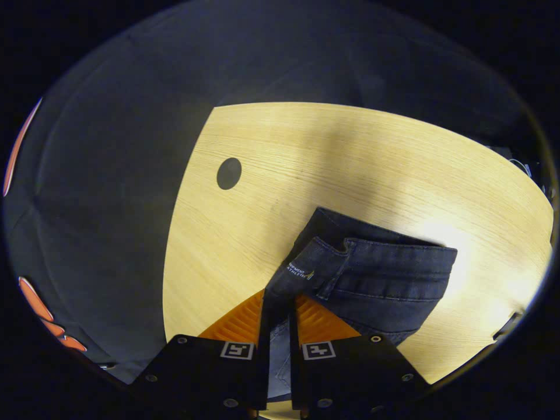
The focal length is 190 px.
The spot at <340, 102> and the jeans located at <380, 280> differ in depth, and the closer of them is the jeans located at <380, 280>.
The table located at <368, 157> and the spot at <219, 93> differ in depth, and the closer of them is the table located at <368, 157>.
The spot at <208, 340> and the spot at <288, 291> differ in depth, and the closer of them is the spot at <208, 340>.
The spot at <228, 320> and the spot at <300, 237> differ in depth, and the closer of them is the spot at <228, 320>.
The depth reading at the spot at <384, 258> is 141 millimeters.
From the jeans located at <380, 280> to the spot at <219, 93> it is 463 millimeters.
